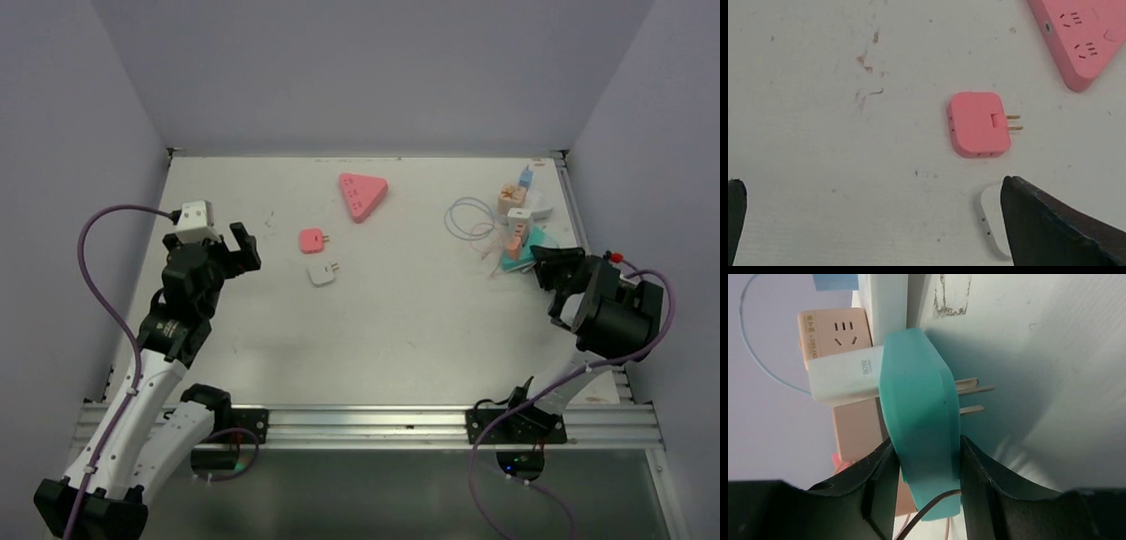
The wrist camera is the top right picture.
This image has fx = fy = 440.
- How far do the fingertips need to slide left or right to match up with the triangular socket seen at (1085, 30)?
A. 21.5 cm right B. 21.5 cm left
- A. 21.5 cm right
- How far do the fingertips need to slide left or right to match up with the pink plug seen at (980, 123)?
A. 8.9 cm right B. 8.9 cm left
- A. 8.9 cm right
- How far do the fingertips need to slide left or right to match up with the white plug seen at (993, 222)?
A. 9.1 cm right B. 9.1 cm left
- A. 9.1 cm right
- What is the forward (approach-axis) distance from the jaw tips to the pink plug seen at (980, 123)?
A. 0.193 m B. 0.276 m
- A. 0.193 m
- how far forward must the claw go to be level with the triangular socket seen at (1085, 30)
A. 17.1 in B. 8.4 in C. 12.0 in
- C. 12.0 in
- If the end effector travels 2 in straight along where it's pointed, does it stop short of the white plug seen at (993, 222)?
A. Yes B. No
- A. Yes
